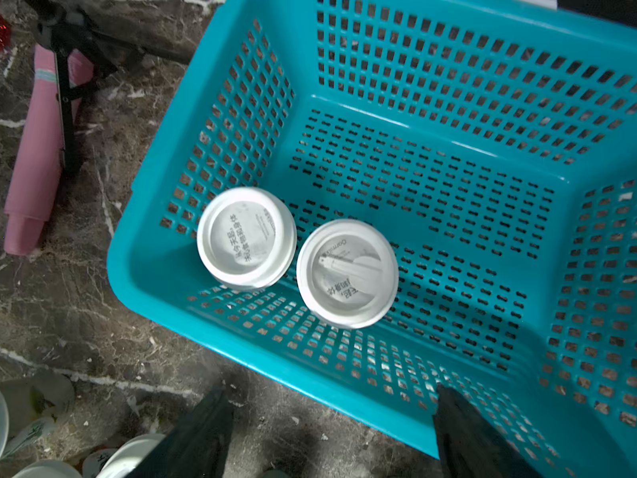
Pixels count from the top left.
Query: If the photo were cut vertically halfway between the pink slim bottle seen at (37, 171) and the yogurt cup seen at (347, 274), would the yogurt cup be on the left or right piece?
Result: Right.
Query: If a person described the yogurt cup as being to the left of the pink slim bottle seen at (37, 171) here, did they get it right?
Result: No.
